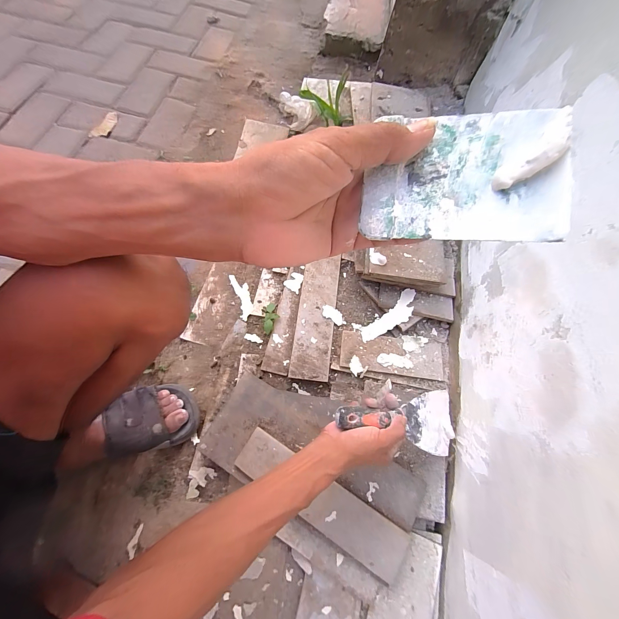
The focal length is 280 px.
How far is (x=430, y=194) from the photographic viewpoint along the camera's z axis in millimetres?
161

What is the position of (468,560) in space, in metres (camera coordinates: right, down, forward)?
(0.217, 0.341, 0.383)

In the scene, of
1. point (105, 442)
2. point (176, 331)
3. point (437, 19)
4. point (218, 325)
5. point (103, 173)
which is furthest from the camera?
point (437, 19)

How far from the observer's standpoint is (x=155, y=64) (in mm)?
884

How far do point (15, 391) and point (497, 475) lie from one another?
554mm

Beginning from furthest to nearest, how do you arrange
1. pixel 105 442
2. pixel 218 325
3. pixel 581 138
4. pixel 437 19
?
pixel 437 19 → pixel 218 325 → pixel 105 442 → pixel 581 138

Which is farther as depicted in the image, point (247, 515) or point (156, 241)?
point (247, 515)

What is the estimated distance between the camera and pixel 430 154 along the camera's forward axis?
0.541ft

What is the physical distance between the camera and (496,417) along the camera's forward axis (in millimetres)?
392

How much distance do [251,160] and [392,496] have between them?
499 mm

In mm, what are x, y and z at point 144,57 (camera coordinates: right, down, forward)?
(-538, -823, 909)

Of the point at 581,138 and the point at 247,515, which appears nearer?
the point at 247,515

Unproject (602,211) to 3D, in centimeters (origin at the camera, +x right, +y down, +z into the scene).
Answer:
(32.2, -10.8, 30.5)

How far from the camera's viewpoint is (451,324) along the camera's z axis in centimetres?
57.5

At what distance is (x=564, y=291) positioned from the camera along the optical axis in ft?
1.093

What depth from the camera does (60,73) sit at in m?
0.840

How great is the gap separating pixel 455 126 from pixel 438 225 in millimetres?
63

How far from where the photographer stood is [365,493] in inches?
17.41

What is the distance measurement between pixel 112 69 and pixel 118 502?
1.176 metres

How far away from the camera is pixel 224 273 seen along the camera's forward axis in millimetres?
637

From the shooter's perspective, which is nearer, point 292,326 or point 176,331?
point 176,331

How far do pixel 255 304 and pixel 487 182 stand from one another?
50.0 cm

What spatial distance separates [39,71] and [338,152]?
1.261m
